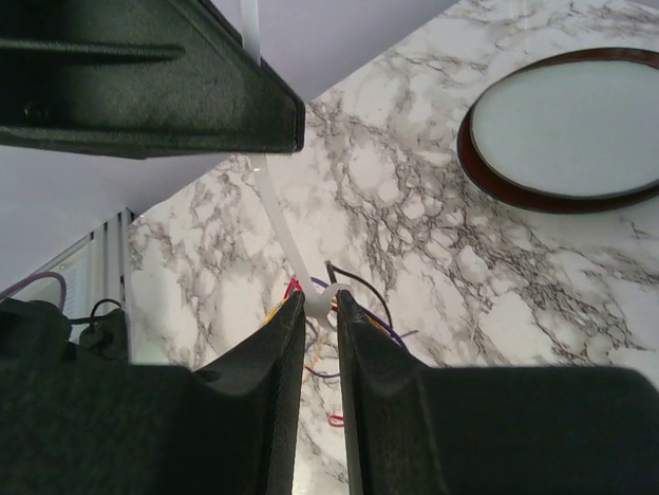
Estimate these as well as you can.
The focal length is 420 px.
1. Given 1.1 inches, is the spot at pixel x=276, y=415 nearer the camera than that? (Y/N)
N
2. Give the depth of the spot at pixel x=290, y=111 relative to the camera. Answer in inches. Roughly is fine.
It's roughly 4 inches from the lens.
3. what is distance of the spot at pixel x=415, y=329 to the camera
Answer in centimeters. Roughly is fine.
It's roughly 36 centimeters from the lens.
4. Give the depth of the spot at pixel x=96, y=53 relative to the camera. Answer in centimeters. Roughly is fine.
10 centimeters or so.
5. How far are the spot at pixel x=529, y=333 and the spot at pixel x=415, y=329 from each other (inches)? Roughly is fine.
About 4 inches apart.
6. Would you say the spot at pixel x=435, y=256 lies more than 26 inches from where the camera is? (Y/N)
N
